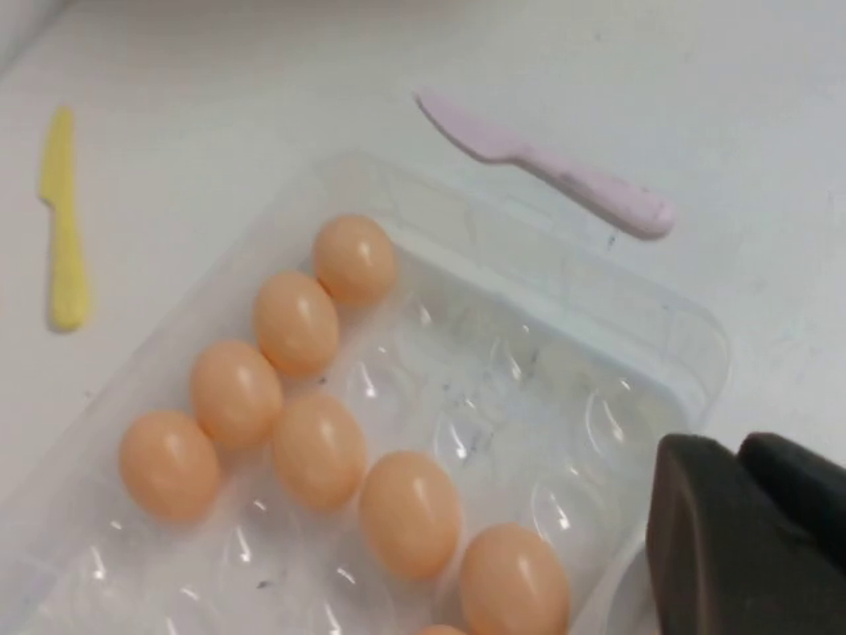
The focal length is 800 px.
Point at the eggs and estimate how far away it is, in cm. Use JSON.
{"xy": [295, 322], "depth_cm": 39.9}
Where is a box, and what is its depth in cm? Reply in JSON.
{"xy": [686, 348], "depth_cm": 39.6}
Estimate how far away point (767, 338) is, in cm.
39.1
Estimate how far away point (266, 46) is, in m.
0.577
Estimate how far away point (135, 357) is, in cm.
45.5
